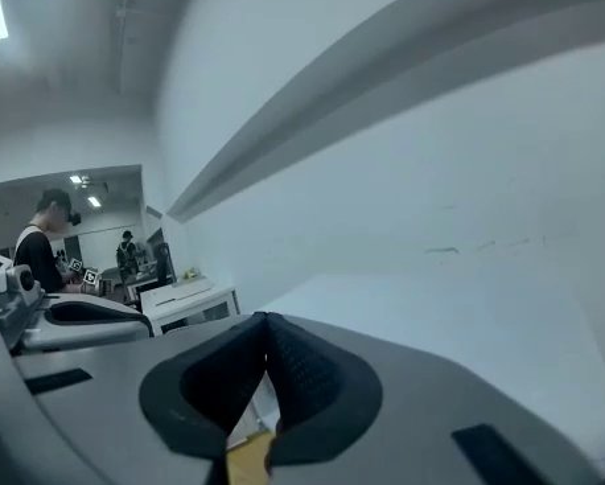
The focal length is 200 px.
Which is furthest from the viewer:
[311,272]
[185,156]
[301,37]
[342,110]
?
[185,156]

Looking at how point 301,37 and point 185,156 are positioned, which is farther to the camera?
point 185,156

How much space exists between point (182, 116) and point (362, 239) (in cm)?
127.1

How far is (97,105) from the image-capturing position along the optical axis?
1235 mm

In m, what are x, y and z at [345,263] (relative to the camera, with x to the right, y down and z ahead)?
(0.140, 0.069, 0.661)

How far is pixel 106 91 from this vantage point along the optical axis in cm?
127.7

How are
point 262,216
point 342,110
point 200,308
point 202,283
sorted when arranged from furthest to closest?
point 202,283, point 200,308, point 262,216, point 342,110

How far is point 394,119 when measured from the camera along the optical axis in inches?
17.30

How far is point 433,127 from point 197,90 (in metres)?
1.077

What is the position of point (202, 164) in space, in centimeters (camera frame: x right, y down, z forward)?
(-50.5, -39.5, 88.2)

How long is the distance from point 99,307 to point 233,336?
160 mm

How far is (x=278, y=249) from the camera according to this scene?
0.884 meters

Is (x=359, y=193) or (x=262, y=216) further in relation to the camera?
(x=262, y=216)

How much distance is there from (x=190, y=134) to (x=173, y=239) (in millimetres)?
1386

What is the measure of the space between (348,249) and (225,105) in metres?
0.710

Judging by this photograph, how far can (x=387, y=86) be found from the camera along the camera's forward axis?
0.414 m

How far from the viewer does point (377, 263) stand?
1.923 ft

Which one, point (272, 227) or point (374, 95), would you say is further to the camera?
point (272, 227)

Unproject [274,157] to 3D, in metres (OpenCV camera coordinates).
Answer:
(-0.109, -0.341, 0.753)

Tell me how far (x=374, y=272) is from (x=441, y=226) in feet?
0.753

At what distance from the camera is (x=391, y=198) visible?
1.674 feet

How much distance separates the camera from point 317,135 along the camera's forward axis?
1.962ft

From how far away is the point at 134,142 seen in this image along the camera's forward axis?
163.2 cm
